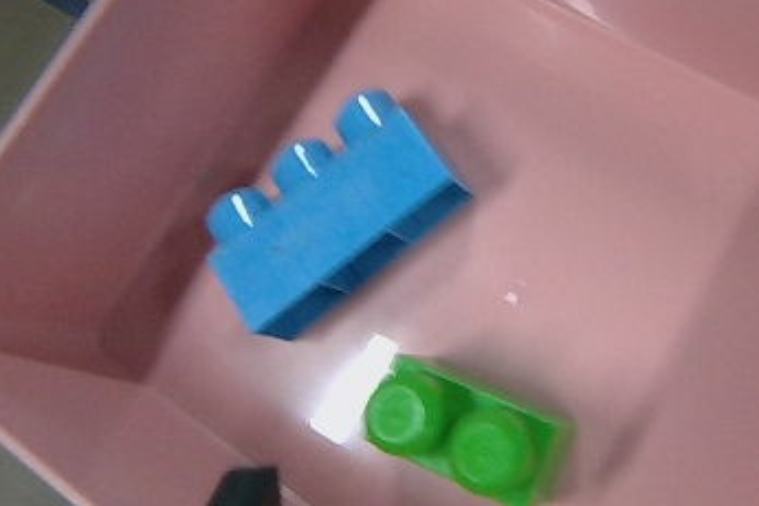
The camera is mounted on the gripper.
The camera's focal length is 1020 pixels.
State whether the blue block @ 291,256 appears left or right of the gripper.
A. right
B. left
B
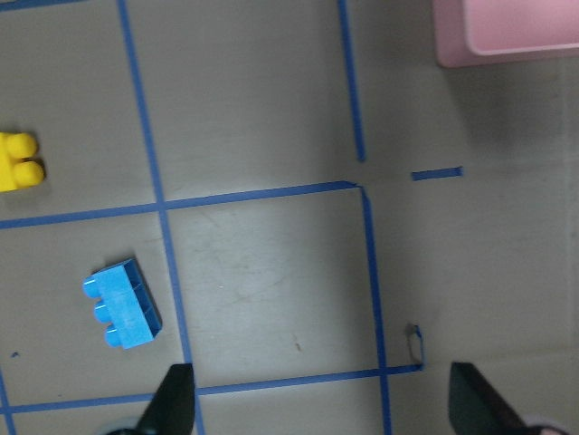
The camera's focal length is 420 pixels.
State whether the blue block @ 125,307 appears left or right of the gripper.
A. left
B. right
A
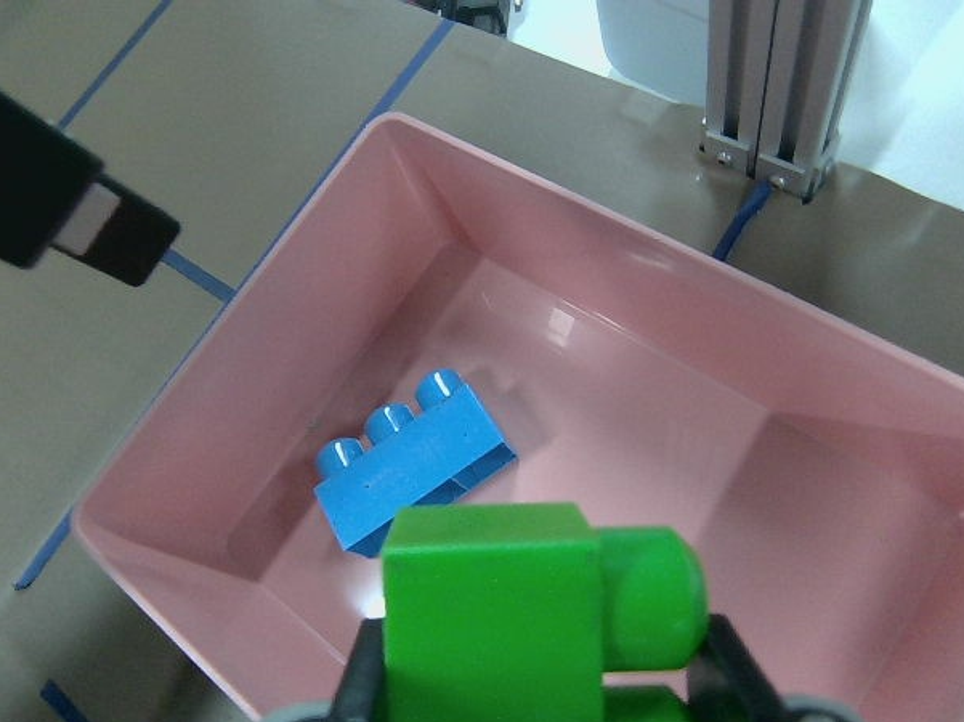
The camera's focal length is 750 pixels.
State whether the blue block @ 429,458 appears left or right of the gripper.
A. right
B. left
B
